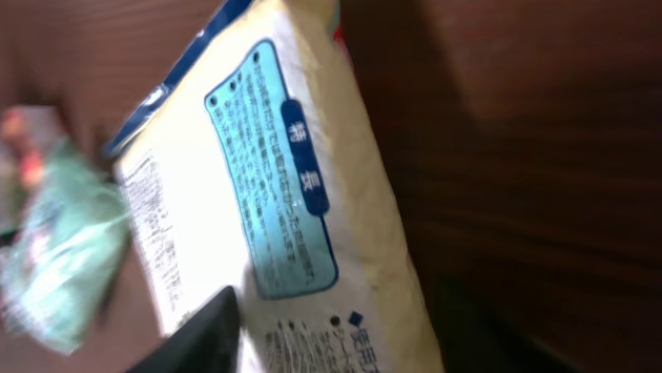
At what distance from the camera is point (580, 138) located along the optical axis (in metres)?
0.084

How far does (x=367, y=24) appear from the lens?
0.113 m

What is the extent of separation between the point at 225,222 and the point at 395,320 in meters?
0.050

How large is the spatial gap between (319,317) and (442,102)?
0.230ft

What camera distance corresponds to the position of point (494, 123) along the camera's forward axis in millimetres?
94

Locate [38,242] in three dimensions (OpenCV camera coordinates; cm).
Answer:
(-17.3, 3.3, 19.8)

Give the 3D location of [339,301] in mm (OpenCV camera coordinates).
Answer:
(2, 24, 70)

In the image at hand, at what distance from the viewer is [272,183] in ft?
0.249

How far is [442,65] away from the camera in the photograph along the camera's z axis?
10.1cm

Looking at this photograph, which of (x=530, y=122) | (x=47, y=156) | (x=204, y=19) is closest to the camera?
(x=530, y=122)

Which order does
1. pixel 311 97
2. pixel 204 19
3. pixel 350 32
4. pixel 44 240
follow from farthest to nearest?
1. pixel 44 240
2. pixel 204 19
3. pixel 350 32
4. pixel 311 97

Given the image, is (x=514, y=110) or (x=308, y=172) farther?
(x=514, y=110)

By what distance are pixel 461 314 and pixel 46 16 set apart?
0.349 m

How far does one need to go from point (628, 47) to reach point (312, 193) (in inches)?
3.16

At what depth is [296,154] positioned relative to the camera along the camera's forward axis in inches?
2.79

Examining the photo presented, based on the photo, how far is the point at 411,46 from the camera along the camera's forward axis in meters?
0.106

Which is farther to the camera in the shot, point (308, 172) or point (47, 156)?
point (47, 156)

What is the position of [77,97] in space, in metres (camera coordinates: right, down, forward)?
(-0.180, -0.063, 0.238)

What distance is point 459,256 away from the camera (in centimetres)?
10.2

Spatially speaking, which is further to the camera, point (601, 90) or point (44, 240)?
point (44, 240)

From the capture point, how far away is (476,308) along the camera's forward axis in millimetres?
73

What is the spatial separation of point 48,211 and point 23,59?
0.190m

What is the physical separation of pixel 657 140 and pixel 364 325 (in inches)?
3.05
